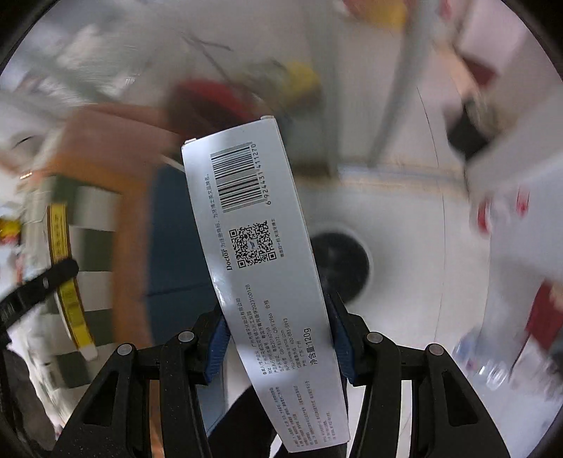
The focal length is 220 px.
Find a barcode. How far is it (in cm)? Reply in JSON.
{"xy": [235, 172], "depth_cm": 9.5}
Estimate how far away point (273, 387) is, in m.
0.096
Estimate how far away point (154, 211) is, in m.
0.473
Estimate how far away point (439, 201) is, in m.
0.699
